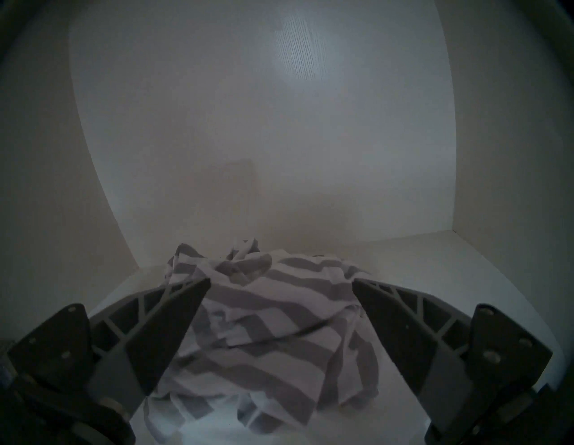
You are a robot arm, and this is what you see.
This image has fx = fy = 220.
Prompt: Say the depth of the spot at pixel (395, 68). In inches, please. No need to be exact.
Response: 16 in.

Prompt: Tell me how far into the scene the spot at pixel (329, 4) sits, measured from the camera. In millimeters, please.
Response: 363 mm.

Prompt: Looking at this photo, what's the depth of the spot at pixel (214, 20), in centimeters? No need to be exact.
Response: 39 cm.

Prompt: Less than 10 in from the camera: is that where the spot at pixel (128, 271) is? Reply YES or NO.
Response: NO.

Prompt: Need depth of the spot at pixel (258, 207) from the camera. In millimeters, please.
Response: 552 mm.

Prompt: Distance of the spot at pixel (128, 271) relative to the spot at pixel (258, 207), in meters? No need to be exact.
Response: 0.47 m.

